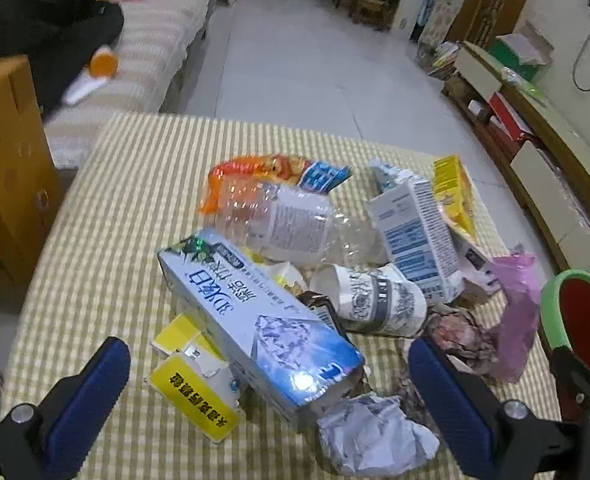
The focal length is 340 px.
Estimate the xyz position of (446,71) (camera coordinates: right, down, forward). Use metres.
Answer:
(1.101, -1.199, 2.075)

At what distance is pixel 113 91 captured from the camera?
0.528 metres

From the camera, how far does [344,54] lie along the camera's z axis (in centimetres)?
199.1

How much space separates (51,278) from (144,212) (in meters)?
0.112

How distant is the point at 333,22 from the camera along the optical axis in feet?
8.274

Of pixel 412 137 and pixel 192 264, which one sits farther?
pixel 412 137

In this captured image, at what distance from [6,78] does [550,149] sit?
5.627 feet

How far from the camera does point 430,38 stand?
255.0 centimetres

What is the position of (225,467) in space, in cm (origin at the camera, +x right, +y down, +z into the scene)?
(-4.5, 15.5, 19.3)

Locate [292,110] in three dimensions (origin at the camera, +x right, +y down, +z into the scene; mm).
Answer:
(-5, -539, 1358)

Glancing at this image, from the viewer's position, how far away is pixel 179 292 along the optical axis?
0.738 ft

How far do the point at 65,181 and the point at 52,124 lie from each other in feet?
0.497

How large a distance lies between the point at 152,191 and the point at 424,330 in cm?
29.2

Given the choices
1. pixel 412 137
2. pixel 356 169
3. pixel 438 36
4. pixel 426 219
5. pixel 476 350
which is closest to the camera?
pixel 476 350

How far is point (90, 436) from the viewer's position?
7.0 cm

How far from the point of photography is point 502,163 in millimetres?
1471

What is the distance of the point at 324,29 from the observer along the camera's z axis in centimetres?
230.7

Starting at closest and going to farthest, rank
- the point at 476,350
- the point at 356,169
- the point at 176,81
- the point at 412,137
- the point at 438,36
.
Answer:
the point at 476,350
the point at 356,169
the point at 176,81
the point at 412,137
the point at 438,36

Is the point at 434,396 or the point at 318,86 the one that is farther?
the point at 318,86

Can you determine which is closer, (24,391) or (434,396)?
(434,396)

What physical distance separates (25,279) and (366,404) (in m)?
0.351

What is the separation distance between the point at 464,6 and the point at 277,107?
2.066 meters

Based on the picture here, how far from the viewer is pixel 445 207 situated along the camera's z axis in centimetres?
35.5
